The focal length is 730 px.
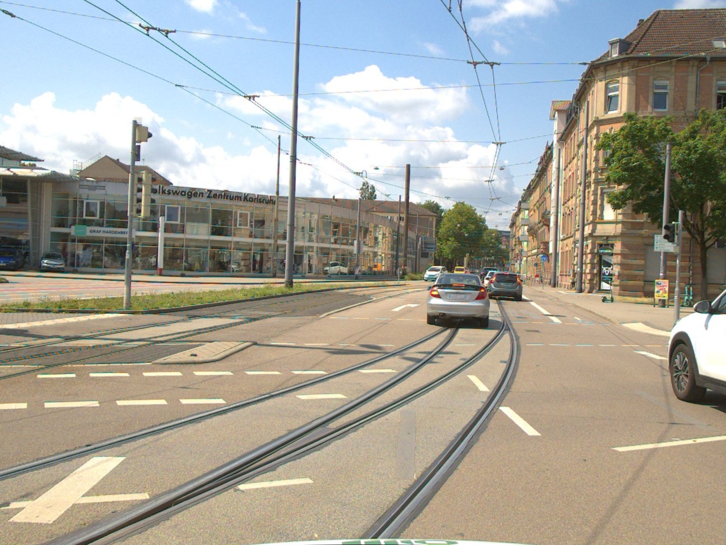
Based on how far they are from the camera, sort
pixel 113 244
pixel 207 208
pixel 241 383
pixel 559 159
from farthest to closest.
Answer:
pixel 559 159, pixel 207 208, pixel 113 244, pixel 241 383

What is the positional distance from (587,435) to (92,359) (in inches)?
281

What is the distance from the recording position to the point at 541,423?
7192 mm

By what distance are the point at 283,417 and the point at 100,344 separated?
6.21m

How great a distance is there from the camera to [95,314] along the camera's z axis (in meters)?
17.3

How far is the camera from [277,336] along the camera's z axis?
14.4 metres

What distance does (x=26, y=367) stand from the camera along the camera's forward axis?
9655mm

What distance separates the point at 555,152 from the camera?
7599cm

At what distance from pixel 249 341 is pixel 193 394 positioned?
14.8 ft

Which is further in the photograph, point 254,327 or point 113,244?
point 113,244

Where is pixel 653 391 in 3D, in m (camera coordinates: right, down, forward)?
(3.70, 1.45, 9.35)

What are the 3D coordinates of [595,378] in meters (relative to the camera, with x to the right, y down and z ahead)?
(3.31, 1.44, 10.47)

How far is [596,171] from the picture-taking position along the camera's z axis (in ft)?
169

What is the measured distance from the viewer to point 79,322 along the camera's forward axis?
15.6m

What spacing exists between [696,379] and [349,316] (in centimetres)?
1188

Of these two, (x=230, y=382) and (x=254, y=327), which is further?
(x=254, y=327)

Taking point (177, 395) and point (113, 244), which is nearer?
point (177, 395)

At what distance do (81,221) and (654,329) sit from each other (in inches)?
2275

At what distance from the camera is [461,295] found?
1911 cm

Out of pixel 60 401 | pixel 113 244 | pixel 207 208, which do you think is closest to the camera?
pixel 60 401

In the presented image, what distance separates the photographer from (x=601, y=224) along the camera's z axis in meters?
51.0

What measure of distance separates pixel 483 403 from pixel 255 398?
2592 millimetres

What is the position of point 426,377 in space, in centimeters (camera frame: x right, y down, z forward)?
(88, 138, 1016)
